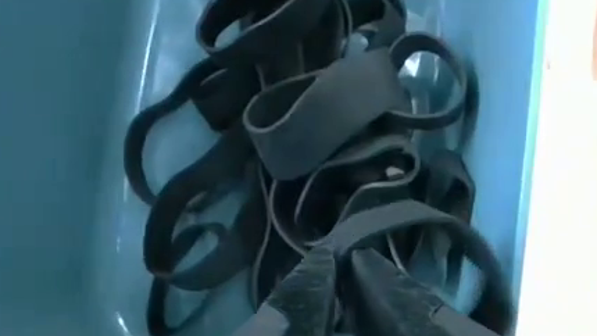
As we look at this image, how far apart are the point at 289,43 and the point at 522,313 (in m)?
0.154

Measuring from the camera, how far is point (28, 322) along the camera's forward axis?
171 millimetres

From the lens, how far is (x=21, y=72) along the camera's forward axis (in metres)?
0.165

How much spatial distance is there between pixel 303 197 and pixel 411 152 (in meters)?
0.041

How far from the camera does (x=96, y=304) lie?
0.662ft

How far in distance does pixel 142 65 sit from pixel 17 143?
7.3cm

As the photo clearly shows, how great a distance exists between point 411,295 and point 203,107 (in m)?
0.146

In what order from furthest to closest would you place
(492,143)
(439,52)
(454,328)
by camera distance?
(439,52) > (492,143) > (454,328)

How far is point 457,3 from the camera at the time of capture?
7.87 inches

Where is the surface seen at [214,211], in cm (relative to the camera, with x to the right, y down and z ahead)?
(-3.6, 1.9, 19.6)

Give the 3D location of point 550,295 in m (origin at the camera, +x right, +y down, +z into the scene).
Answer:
(0.113, 0.057, 0.196)

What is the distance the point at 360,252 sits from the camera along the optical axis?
10.0 cm

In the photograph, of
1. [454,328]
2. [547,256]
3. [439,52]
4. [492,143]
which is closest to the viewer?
[454,328]

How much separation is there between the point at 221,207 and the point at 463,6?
13.6 centimetres

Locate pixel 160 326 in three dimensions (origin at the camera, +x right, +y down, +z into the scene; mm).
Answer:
(-62, 71, 198)

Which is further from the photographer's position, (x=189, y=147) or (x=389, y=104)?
(x=189, y=147)

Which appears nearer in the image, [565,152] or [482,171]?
[482,171]

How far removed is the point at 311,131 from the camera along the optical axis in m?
0.155

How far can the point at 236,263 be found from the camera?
0.172 m

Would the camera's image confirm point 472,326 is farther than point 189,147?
No

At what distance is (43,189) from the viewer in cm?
17.8

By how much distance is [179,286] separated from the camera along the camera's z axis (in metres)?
0.171

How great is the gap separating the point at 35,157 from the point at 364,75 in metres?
0.128
